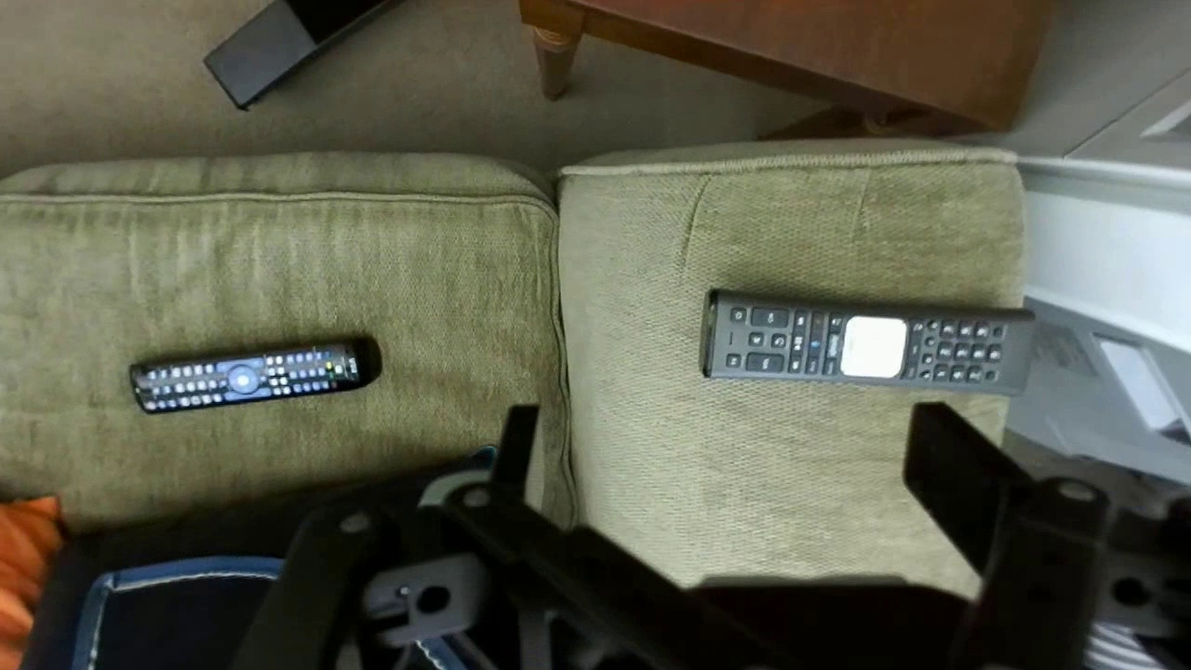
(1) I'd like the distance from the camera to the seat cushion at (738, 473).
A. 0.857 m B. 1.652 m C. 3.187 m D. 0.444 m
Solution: D
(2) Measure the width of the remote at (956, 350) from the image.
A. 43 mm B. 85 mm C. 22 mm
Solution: A
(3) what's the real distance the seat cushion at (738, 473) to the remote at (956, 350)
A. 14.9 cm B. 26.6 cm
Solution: A
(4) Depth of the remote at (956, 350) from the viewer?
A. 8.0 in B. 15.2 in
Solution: B
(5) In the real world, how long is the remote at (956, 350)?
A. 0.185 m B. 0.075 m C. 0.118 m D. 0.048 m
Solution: A
